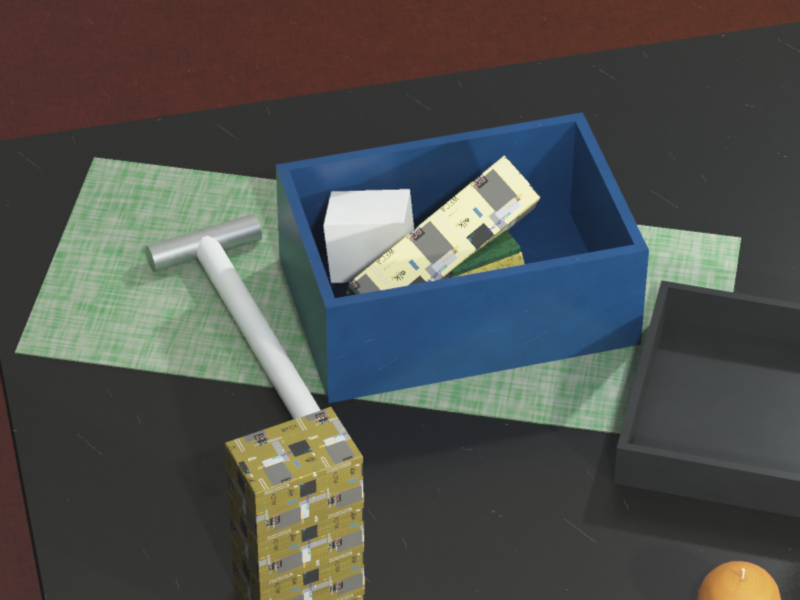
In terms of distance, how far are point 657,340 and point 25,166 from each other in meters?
0.669

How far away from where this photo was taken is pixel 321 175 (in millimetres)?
2604

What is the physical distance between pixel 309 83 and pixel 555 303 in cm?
158.5

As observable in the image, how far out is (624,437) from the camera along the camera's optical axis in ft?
8.017

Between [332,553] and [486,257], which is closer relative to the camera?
[332,553]

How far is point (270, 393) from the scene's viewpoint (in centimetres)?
254.8

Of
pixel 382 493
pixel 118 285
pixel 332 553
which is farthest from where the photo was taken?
pixel 118 285

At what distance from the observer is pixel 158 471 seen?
8.129ft

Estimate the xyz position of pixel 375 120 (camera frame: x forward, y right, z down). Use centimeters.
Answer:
(283.0, -2.5, -18.3)

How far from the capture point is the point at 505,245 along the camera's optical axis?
254.9cm

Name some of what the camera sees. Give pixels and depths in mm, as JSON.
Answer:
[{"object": "box", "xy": [453, 231], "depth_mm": 2541}]

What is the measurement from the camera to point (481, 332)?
99.46 inches

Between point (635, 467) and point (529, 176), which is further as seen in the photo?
point (529, 176)

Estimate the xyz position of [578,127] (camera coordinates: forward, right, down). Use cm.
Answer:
(263.4, 16.9, -16.3)

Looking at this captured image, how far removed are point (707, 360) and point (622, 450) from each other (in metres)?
0.182

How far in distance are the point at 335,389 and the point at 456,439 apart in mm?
120

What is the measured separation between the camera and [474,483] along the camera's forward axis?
2468 mm

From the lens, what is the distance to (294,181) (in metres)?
2.600
